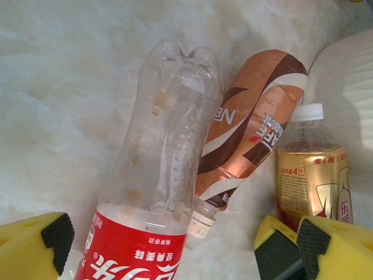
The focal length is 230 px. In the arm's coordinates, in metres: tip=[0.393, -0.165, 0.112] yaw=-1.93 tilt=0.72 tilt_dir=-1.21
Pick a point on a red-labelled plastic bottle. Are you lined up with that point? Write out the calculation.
Red-labelled plastic bottle: at (145, 192)
Where the gripper would land if lowered vertically: (144, 203)
Offset right in the image: about 0.001 m
Offset up in the image: about 0.005 m
Image right, in the arm's axes = (cos(yaw), sin(yaw)) = (cos(-1.93), sin(-1.93)) = (-0.352, -0.936)
Image up, in the arm's axes = (-sin(yaw), cos(yaw)) = (0.936, -0.352)
Move = offset right * image right + offset up * image up = 0.001 * (-0.352, -0.936) + 0.005 * (0.936, -0.352) = (0.004, -0.003) m
New position = tip + move = (0.393, -0.165) + (0.004, -0.003) = (0.397, -0.168) m
Distance to move = sqrt(0.004^2 + (-0.003)^2) = 0.005 m
Lined up (within 0.02 m)? 0.005 < 0.02, so yes
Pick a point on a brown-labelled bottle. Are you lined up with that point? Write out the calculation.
Brown-labelled bottle: at (250, 122)
Where the gripper would land if lowered vertically: (144, 203)
Offset right in the image: about 0.088 m
Offset up in the image: about 0.048 m
Image right, in the arm's axes = (cos(yaw), sin(yaw)) = (cos(-1.93), sin(-1.93)) = (-0.352, -0.936)
Image up, in the arm's axes = (-sin(yaw), cos(yaw)) = (0.936, -0.352)
Move = offset right * image right + offset up * image up = 0.088 * (-0.352, -0.936) + 0.048 * (0.936, -0.352) = (0.014, -0.099) m
New position = tip + move = (0.393, -0.165) + (0.014, -0.099) = (0.407, -0.264) m
Distance to move = sqrt(0.014^2 + (-0.099)^2) = 0.100 m
Lined up (within 0.02 m)? 0.100 >= 0.02, so no
